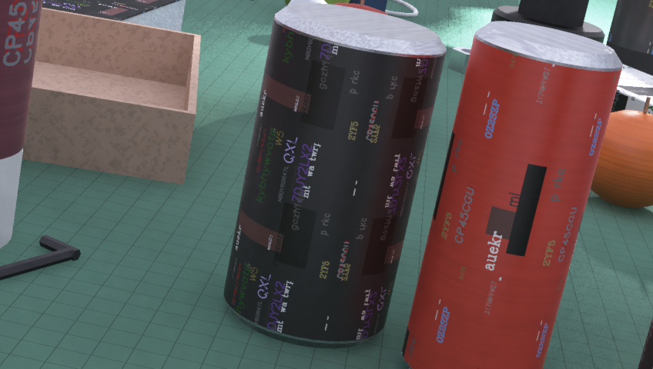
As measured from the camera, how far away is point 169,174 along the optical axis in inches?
25.63

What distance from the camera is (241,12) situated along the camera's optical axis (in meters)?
1.167

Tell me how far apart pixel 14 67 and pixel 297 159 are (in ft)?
0.391

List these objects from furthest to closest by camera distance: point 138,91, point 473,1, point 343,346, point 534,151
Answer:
point 473,1 > point 138,91 > point 343,346 > point 534,151

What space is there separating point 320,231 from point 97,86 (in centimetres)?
36.1

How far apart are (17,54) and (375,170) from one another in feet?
0.482

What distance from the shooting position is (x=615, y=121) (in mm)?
760

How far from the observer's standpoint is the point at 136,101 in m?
0.782

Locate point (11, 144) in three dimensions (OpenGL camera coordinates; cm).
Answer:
(-12.5, 1.6, -51.2)

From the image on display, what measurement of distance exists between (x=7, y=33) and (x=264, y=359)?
0.515ft

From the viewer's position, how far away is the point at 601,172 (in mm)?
758

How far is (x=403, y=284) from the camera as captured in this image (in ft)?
1.892

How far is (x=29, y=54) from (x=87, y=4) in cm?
39.3

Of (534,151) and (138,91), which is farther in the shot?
(138,91)

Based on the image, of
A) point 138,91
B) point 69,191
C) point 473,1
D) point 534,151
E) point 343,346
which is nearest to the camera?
point 534,151

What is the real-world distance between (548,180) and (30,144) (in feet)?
0.978

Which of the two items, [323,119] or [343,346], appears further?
[343,346]

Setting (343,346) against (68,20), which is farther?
(68,20)

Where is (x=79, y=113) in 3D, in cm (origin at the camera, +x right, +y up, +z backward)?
(-12.2, 3.5, -63.8)

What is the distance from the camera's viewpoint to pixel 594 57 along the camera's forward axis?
0.438 meters

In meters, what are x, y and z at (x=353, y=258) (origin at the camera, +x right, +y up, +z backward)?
(0.010, -0.028, -0.480)

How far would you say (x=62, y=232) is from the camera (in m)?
0.557

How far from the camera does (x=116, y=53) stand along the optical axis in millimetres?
833
